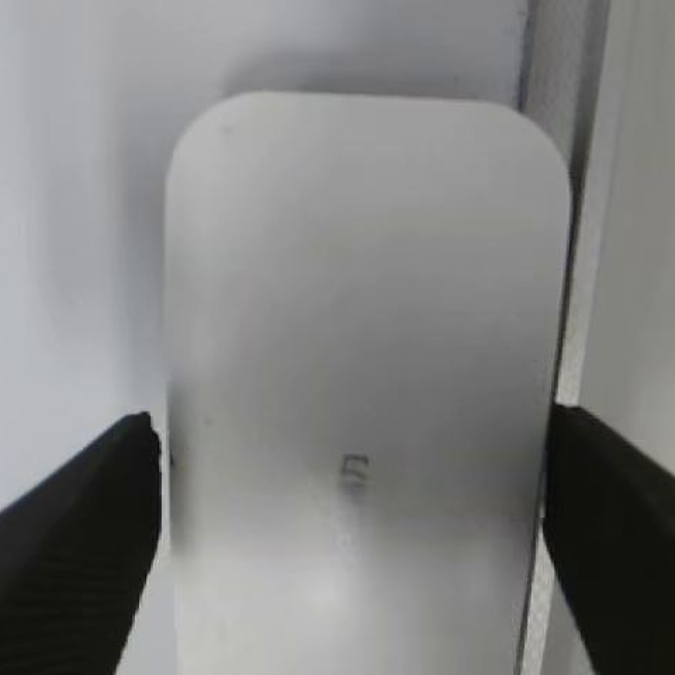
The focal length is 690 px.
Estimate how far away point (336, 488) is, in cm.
11.3
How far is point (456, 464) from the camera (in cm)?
11.2
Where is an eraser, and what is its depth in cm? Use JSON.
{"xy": [367, 308], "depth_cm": 10.7}
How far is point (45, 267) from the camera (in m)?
0.14
